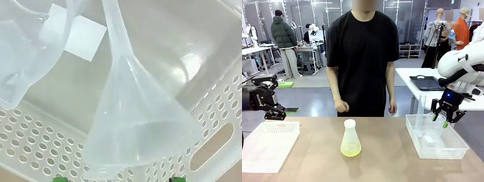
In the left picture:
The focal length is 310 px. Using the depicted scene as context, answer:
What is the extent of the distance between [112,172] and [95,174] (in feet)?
0.064

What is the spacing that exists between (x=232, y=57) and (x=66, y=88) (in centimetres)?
15.5

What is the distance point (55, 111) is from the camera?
0.998 ft

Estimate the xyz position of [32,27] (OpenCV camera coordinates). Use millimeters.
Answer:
(-76, -56, 260)

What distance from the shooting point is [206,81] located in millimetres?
277

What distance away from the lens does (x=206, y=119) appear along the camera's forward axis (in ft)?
0.893

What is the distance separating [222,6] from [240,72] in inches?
2.30

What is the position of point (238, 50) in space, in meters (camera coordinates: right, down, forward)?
(0.102, -0.036, 0.259)

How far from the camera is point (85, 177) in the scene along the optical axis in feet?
0.912

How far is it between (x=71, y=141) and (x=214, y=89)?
14.7 centimetres

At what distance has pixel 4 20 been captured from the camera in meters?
0.258

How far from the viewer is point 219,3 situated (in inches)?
9.44

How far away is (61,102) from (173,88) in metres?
0.108

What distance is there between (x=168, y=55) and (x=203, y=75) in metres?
0.038

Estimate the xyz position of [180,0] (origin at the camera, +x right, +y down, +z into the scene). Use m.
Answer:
(0.048, -0.073, 0.241)

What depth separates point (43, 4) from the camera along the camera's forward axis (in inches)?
9.86

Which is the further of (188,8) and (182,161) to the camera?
(182,161)

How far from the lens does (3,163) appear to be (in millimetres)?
240

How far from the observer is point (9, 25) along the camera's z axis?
0.853 feet
